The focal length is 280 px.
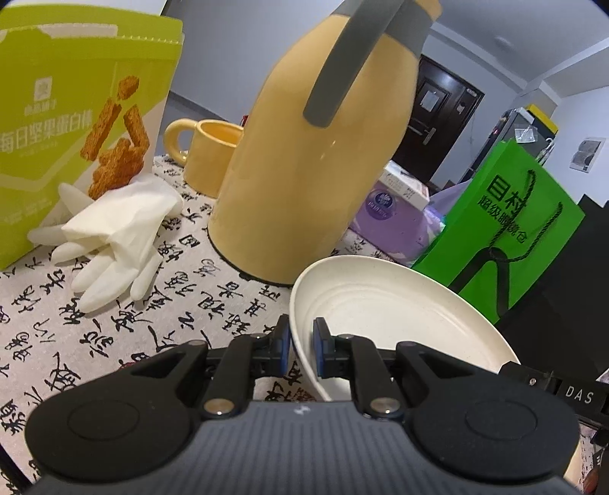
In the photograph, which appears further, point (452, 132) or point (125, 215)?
point (452, 132)

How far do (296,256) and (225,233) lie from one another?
0.075 m

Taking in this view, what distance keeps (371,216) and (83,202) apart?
40.3 centimetres

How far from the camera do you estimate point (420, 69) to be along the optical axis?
3.738 meters

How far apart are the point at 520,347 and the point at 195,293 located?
0.521 m

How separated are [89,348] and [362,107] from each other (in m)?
0.269

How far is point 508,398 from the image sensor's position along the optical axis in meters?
0.051

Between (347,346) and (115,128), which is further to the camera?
(115,128)

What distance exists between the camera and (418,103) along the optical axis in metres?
3.991

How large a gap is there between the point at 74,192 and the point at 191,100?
3.489m

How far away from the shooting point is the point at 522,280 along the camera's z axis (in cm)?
35.4

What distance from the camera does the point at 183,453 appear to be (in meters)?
0.041

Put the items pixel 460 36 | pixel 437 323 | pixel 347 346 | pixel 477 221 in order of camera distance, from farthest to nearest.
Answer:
1. pixel 460 36
2. pixel 477 221
3. pixel 437 323
4. pixel 347 346

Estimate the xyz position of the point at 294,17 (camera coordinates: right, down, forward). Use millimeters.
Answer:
(-92, -2371, 2130)

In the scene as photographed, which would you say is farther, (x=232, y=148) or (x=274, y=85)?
(x=232, y=148)

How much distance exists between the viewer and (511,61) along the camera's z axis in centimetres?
251.6

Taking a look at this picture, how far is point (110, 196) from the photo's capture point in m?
0.224

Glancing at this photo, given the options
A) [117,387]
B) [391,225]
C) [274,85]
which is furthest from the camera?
[391,225]

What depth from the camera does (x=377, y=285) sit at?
0.790 ft

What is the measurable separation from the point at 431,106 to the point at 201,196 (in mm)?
4841

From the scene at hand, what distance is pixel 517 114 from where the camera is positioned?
205.8 centimetres

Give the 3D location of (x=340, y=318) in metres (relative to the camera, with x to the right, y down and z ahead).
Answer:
(0.027, 0.047, 0.201)

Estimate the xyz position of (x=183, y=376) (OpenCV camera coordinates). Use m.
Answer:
(-0.034, 0.035, 0.071)
